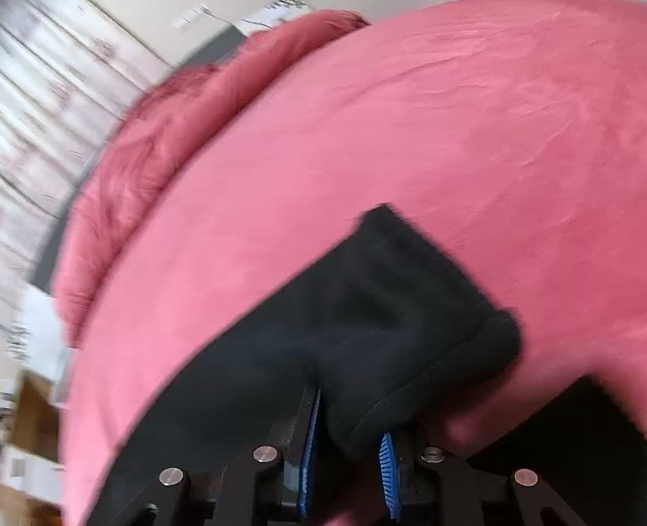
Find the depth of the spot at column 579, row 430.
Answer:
It's 6.3 centimetres away.
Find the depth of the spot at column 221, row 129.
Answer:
It's 84.1 centimetres away.
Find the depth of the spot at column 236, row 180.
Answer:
It's 38.3 centimetres away.
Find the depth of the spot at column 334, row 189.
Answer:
It's 22.3 centimetres away.
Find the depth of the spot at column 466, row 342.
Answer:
It's 9.2 centimetres away.
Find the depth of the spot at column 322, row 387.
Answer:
It's 10.9 centimetres away.
